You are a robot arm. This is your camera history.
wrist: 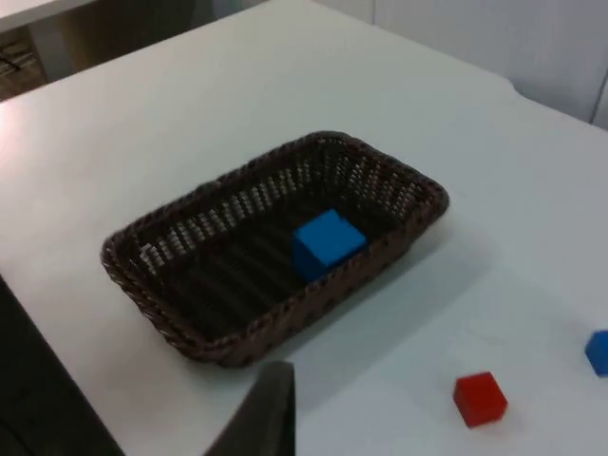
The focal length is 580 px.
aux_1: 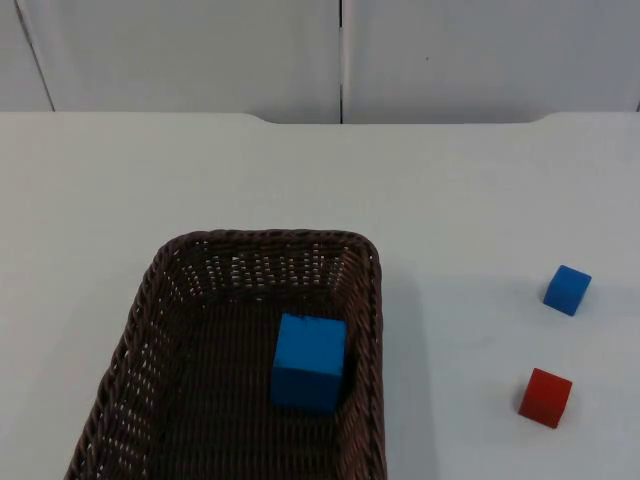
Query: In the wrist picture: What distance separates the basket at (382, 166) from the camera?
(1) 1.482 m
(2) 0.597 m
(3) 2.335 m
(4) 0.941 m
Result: 2
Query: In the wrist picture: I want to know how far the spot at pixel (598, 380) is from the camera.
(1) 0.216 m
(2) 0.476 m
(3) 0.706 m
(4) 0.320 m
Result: 2
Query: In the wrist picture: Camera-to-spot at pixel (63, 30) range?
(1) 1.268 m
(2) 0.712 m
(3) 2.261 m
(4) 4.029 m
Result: 1
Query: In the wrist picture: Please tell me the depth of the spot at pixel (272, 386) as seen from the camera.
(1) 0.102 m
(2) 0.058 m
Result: 1
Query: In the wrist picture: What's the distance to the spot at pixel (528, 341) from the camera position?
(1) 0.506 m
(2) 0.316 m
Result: 1
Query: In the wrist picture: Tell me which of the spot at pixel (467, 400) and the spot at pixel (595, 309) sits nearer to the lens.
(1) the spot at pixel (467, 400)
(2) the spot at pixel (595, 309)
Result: 1
